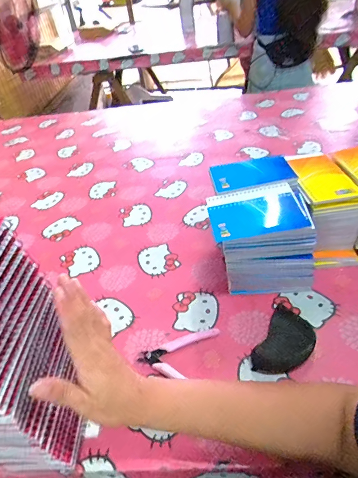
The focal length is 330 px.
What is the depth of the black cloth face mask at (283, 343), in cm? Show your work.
Endpoints: (291, 310), (258, 372)
Real size ≈ 10.1 cm
Size in pixels = sqrt((291 - 258)^2 + (372 - 310)^2) = 70 px
Distance from the camera = focal length * real size / size in pixels = 330 * 10.1 / 70 = 47.6 cm
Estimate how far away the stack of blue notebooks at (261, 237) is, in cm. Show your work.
Endpoints: (266, 185), (265, 293)
Real size ≈ 17.5 cm
Size in pixels = sqrt((266 - 265)^2 + (293 - 185)^2) = 108 px
Distance from the camera = focal length * real size / size in pixels = 330 * 17.5 / 108 = 53.5 cm
